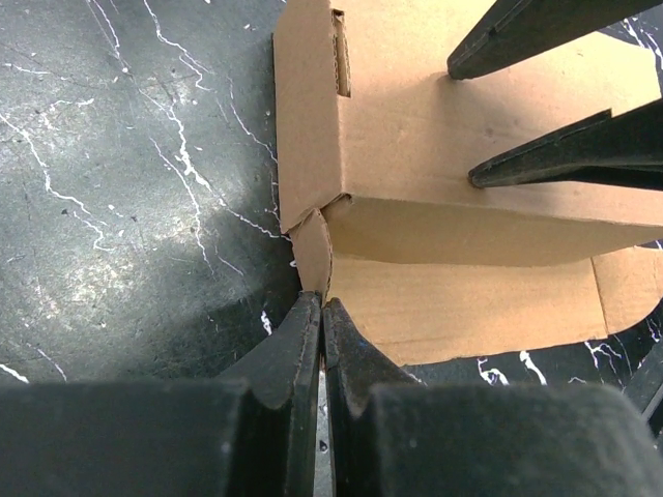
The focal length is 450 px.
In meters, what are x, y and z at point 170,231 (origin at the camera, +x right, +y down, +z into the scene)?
(-0.055, -0.006, 0.152)

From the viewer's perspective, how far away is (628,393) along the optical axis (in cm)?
24.1

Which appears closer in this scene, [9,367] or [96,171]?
[9,367]

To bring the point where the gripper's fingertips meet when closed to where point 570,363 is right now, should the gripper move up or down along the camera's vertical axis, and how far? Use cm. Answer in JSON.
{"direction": "down", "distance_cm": 3.9}

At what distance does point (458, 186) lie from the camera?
14.7cm

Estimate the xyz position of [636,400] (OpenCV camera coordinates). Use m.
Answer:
(0.168, 0.084, 0.245)

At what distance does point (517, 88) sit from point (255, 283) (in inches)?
4.83

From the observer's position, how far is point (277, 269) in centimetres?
16.6

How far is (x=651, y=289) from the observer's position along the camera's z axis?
26.7cm

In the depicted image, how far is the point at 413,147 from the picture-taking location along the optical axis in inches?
5.57

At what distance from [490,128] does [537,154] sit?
0.136 ft

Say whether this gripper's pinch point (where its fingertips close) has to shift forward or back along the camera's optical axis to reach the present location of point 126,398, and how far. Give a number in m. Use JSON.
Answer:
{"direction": "back", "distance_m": 0.116}

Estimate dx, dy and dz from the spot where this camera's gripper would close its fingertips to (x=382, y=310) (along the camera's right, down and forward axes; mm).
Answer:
(24, 6, 31)

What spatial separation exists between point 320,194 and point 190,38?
0.286 ft

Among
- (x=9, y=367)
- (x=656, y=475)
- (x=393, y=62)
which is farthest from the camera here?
(x=393, y=62)

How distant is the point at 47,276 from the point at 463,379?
0.531 feet

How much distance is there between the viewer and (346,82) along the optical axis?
0.136m

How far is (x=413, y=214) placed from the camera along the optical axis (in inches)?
5.76

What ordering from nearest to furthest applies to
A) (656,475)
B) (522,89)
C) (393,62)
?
(656,475), (393,62), (522,89)

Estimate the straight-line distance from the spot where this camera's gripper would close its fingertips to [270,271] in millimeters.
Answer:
27

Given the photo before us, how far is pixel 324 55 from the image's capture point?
0.466 ft

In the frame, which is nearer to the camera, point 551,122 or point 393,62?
point 393,62

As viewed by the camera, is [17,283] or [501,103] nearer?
[17,283]

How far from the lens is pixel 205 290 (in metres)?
0.153

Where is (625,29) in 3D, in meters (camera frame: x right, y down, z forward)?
(0.217, -0.162, 0.329)

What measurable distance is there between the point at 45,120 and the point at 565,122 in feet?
0.624

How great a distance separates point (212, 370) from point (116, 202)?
64mm
